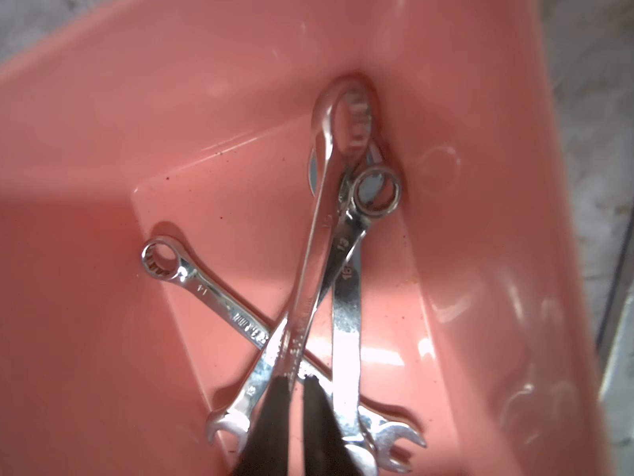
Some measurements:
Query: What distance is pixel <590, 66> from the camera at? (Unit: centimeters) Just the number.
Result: 12
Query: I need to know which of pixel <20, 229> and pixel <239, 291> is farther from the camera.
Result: pixel <239, 291>
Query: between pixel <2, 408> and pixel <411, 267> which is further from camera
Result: pixel <411, 267>
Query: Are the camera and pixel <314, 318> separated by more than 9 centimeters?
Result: Yes
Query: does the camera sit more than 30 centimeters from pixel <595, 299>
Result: No
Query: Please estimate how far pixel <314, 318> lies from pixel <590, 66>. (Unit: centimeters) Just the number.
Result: 15
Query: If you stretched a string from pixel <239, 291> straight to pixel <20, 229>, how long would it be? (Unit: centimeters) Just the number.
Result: 9
